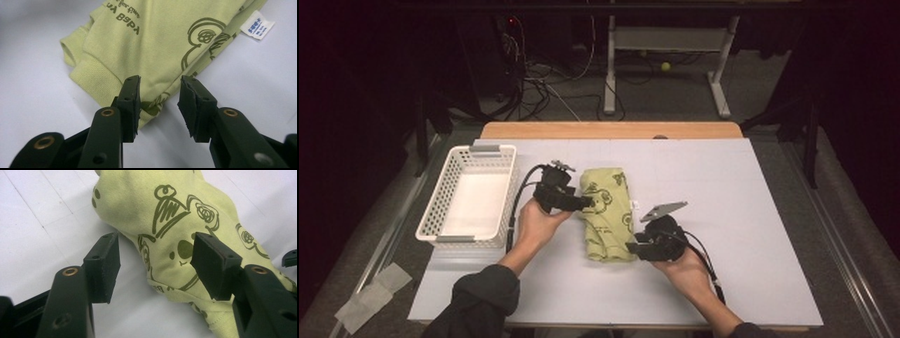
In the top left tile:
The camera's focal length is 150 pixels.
**Ignore everything else; how wide is the white label at (256, 26) (cm)? Number only.**
2.0

